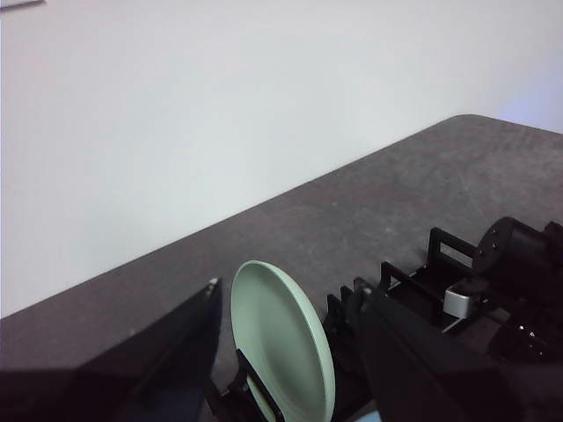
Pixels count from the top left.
- Up/down to aim the gripper at the green plate located at (281,344) (camera frame): Down.
- the green plate located at (281,344) offset left or right of the fingertips: Left 0.7cm.
- the green plate located at (281,344) forward offset from the jaw tips along the approach axis: 27.1cm.
